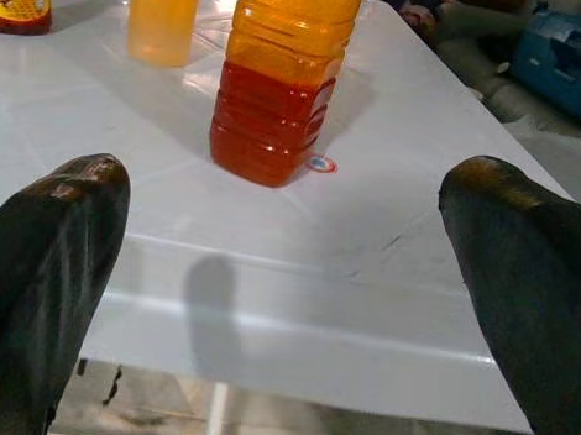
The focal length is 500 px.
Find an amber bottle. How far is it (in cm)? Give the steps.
Position in the image: (305, 16)
Edge pixels: (236, 1), (353, 27)
Span in the image = sqrt((353 - 236)^2 + (27 - 1)^2) = 120 px
Physical span ≈ 6.0 cm
Distance from the camera = focal length * physical span / span in the image = 500 * 6.0 / 120 = 25.0 cm
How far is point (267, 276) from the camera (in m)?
0.21
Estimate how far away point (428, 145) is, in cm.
37.3
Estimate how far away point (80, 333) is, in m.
0.08
